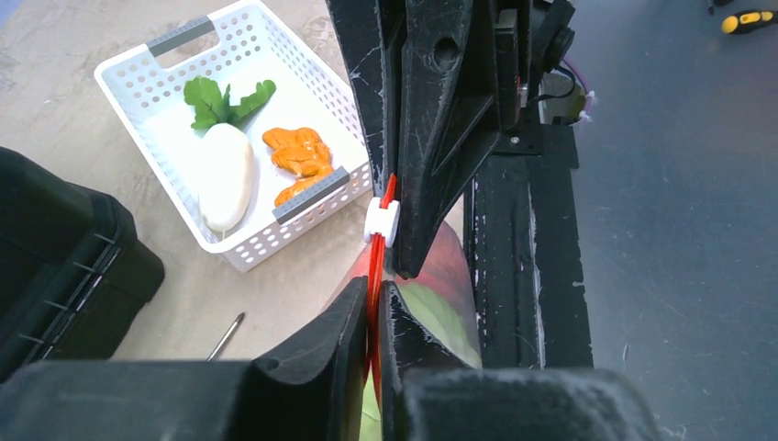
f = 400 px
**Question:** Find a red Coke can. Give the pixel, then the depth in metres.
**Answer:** not in frame

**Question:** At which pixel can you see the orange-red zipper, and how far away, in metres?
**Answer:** (375, 266), 0.129 meters

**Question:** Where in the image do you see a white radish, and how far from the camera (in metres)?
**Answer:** (227, 175), 0.413 meters

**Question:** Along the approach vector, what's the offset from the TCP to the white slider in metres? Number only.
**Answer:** 0.007

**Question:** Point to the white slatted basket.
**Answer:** (248, 243)

